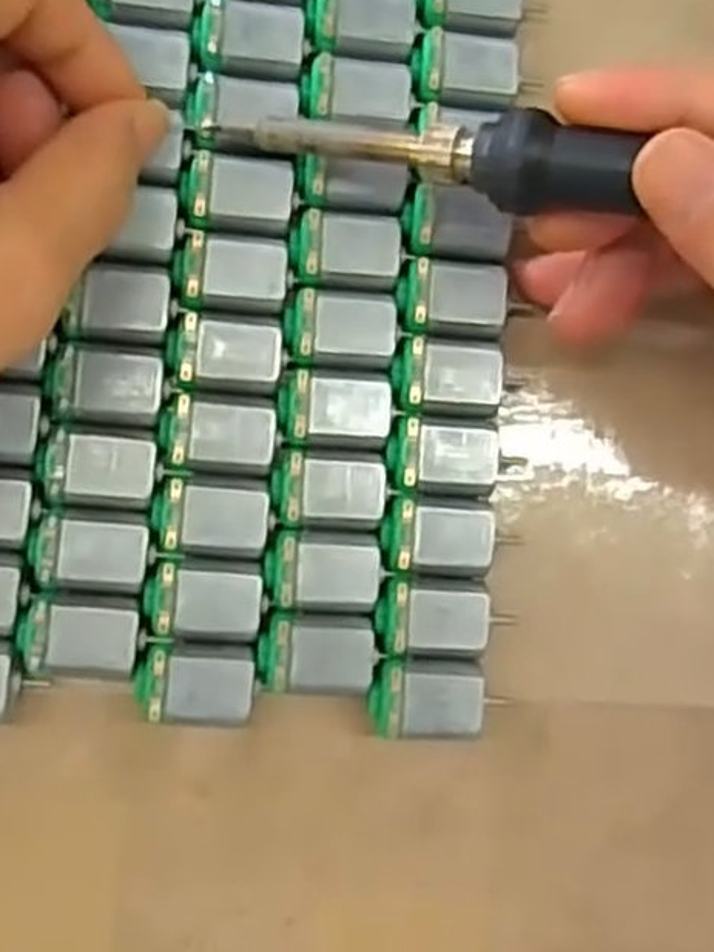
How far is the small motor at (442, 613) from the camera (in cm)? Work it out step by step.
Edges: (375, 615), (493, 624)
Real span: about 2.9 cm
Span in pixels = sqrt((493 - 375)^2 + (624 - 615)^2) = 118 px
Focal length: about 1130 px
Depth = focal length * real span / span in pixels = 1130 * 2.9 / 118 = 27.8 cm
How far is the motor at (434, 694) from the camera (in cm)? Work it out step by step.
Edges: (367, 699), (486, 699)
Real span: about 2.9 cm
Span in pixels = 486 - 367 = 119 px
Depth = focal length * real span / span in pixels = 1130 * 2.9 / 119 = 27.5 cm
